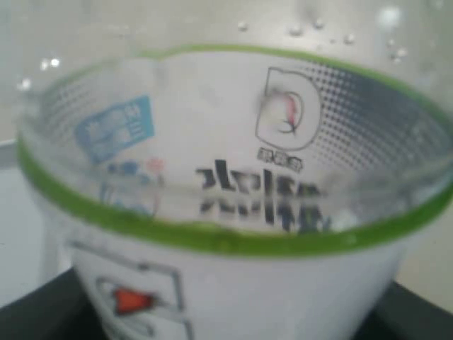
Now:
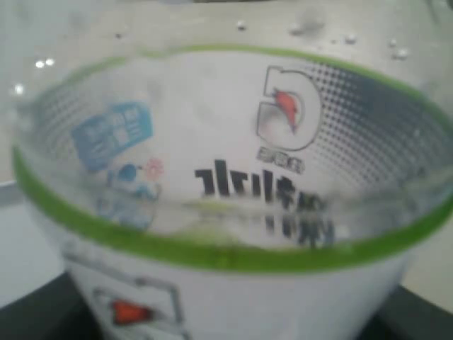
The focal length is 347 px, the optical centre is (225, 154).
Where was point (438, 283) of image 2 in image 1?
[435, 270]
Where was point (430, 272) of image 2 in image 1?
[427, 258]
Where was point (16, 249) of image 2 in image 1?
out of view
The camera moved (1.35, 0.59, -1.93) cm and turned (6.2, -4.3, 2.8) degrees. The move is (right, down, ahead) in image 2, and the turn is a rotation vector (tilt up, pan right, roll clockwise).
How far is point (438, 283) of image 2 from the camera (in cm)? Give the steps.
In image 1: (435, 270)
Lens distortion: small
Corrected for the turn = (435, 270) rotated by (-6.2, 4.3, -2.8) degrees = (490, 309)
Disparity in x = 490 − 438 = 52 px
Pixels from centre = 490 − 225 = 265 px
Depth = (focal length × move right − pixels from centre × move ahead) ÷ disparity = (347 × 1.35 − 265 × (-1.93)) ÷ 52 = (468.45 − (-511.45)) ÷ 52 = 979.9 ÷ 52 = 18.8 cm
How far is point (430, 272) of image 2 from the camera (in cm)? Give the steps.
In image 1: (427, 258)
Lens distortion: small
Corrected for the turn = (427, 258) rotated by (-6.2, 4.3, -2.8) degrees = (479, 295)
Disparity in x = 479 − 430 = 49 px
Pixels from centre = 479 − 225 = 254 px
Depth = (focal length × move right − pixels from centre × move ahead) ÷ disparity = (347 × 1.35 − 254 × (-1.93)) ÷ 49 = (468.45 − (-490.22)) ÷ 49 = 958.67 ÷ 49 = 19.6 cm
